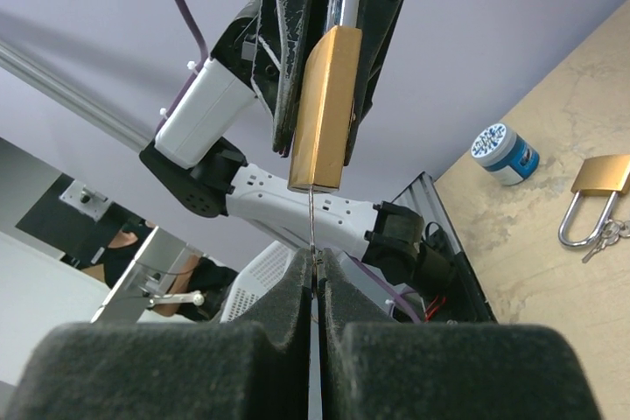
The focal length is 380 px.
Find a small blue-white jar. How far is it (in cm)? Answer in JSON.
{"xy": [505, 153], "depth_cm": 51.4}
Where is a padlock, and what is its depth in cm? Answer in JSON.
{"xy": [324, 105], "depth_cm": 11.5}
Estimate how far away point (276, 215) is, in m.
0.492
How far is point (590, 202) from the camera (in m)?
0.429
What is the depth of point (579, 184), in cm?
43.7
